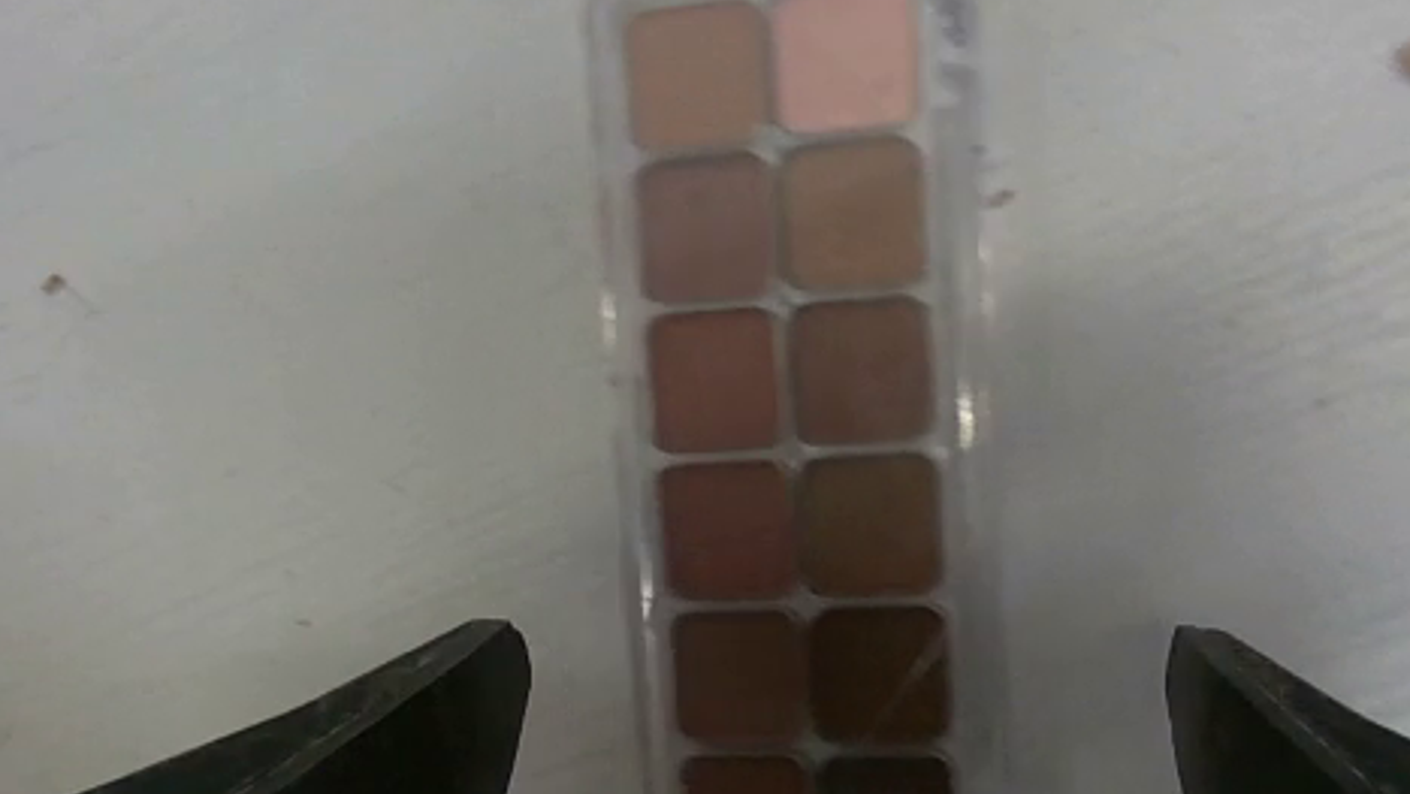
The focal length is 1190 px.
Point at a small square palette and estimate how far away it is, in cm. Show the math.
Pixel: (780, 101)
Edges: (622, 441), (984, 422)
Apparent size = √((984 − 622)² + (441 − 422)²) = 362 px
True size ≈ 5.3 cm
Distance from the camera = focal length × true size / apparent size = 1190 × 5.3 / 362 = 17.4 cm
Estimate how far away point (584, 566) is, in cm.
17.6
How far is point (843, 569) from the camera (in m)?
0.165
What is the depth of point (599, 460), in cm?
17.4
